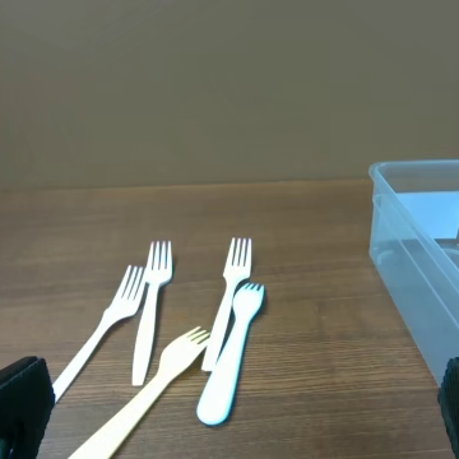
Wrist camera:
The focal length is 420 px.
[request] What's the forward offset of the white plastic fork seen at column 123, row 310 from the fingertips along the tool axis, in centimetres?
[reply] 23.5 cm
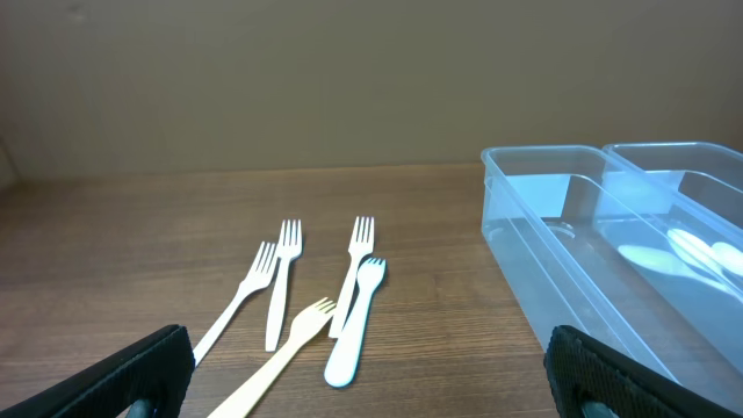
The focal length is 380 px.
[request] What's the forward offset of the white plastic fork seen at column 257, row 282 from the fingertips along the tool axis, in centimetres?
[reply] 23.5 cm
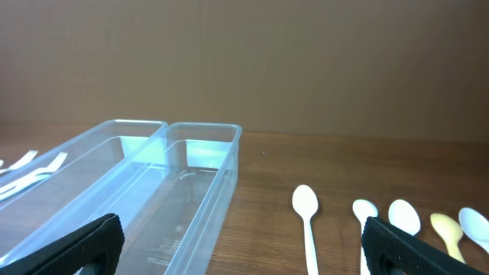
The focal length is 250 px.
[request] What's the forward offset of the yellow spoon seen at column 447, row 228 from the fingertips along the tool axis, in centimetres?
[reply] 17.2 cm
